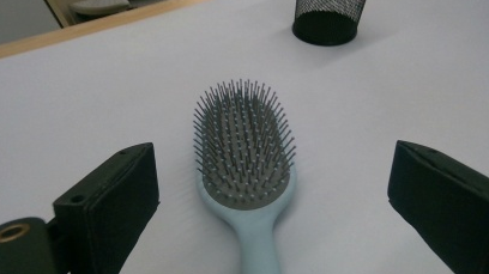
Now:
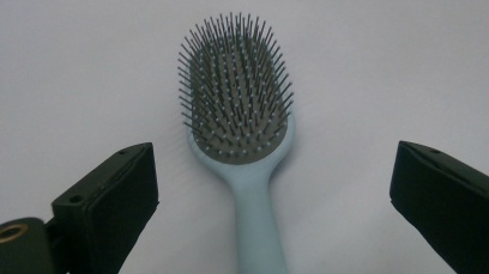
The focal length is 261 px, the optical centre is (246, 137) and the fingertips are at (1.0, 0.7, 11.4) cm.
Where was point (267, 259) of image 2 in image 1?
out of view
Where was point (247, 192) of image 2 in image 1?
[252, 236]
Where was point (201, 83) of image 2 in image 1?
[215, 134]
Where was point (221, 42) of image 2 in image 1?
[232, 102]
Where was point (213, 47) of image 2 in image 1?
[225, 105]
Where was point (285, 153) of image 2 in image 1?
[288, 201]
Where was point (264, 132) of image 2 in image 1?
[269, 180]
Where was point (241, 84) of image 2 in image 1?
[249, 137]
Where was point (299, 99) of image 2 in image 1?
[299, 154]
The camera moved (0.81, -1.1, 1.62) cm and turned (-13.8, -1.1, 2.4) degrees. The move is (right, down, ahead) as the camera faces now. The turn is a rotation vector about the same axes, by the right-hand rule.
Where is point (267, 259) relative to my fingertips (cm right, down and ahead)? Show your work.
In image 1: out of view, so can't triangulate
Depth by eye ≈ 13.1 cm
Right of the camera = (x − centre x) × depth / focal length = (267 − 246) × 13.1 / 261 = 1.1 cm
Down from the camera = (y − centre y) × depth / focal length = (259 − 137) × 13.1 / 261 = 6.1 cm
From the fingertips = (right, down, depth) − fingertips = (1.1, 6.1, 13.1) − (1.0, 0.7, 11.4) = (0.1, 5.4, 1.7) cm
Between the fingers? no
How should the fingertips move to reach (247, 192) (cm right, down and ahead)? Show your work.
In image 1: (252, 236)
Lens distortion: small
Corrected for the turn = (252, 236) rotated by (13.8, 1.1, -2.4) degrees = (259, 169)
Shift in y = 169 − 192 = -23 px
Pixels from centre = 169 − 137 = 32 px
Depth = (focal length × move down − pixels from centre × move ahead) / shift = (261 × (-1.1) − 32 × 1.62) / (-23) = (-287.1 − 51.84) / (-23) = -338.94 / (-23) = 14.7 cm
Right of the camera = (x − centre x) × depth / focal length = (247 − 246) × 14.7 / 261 = 0.1 cm
Down from the camera = (y − centre y) × depth / focal length = (192 − 137) × 14.7 / 261 = 3.1 cm
From the fingertips = (right, down, depth) − fingertips = (0.1, 3.1, 14.7) − (1.0, 0.7, 11.4) = (-0.9, 2.4, 3.3) cm
Between the fingers? no
